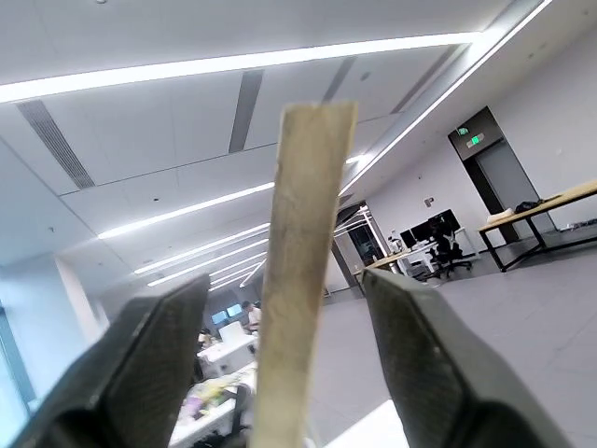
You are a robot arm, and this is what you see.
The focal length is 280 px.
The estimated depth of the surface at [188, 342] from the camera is 8.6 centimetres.
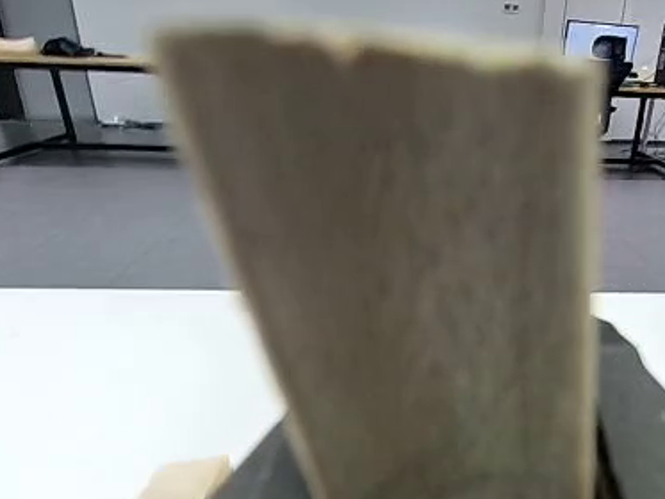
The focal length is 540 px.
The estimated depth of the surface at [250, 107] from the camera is 4.4 centimetres.
